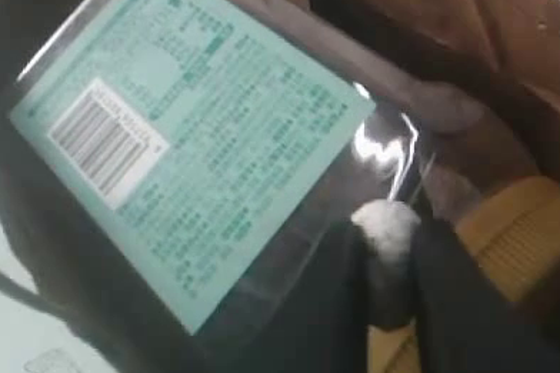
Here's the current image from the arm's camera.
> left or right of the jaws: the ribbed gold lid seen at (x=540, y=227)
Right.
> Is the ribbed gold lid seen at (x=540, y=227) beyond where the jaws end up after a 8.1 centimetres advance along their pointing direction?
Nope.
